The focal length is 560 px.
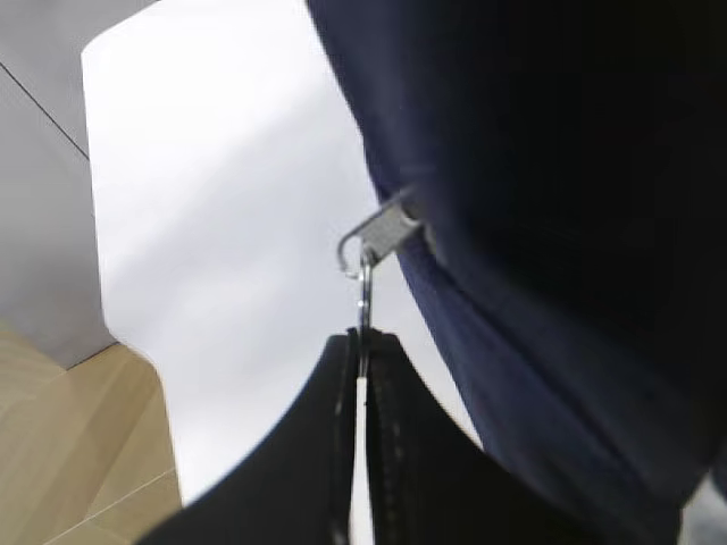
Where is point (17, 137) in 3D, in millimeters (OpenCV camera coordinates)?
(-631, -206, 1019)

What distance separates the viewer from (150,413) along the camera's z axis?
1.17m

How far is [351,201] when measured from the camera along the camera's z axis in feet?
0.91

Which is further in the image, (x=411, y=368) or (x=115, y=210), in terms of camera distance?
(x=115, y=210)

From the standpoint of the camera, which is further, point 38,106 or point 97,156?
point 38,106

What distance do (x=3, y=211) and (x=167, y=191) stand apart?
92.2 centimetres

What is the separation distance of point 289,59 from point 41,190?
901mm

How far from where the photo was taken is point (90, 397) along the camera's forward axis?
4.022 feet

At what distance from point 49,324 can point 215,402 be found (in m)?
1.18

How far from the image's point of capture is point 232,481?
0.07 meters

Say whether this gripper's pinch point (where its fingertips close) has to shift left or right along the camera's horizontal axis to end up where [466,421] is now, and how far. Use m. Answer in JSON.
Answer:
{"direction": "right", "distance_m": 0.035}

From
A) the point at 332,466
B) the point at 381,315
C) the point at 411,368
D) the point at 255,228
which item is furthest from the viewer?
the point at 255,228

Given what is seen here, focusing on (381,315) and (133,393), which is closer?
(381,315)

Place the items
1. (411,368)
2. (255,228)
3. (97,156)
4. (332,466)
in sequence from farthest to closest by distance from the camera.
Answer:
(97,156) > (255,228) > (411,368) > (332,466)

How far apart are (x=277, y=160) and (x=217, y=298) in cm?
9.4

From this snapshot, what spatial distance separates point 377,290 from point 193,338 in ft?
0.29

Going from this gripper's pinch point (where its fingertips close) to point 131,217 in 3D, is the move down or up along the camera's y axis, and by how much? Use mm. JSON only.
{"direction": "up", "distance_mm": 46}

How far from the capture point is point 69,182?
1.11m

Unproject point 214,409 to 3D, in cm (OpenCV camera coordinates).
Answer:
(-6.2, 6.4, 22.8)

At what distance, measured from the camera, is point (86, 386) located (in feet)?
4.10

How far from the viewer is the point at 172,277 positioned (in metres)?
0.29

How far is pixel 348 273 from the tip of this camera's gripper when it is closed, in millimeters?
124

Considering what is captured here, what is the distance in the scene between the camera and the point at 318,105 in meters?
0.34

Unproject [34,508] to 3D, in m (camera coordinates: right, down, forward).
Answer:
(-0.643, 0.497, 1.087)

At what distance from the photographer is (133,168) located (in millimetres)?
370

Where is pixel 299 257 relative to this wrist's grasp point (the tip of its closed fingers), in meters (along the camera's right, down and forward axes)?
(-0.031, -0.023, 0.145)

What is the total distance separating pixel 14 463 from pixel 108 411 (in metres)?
0.21
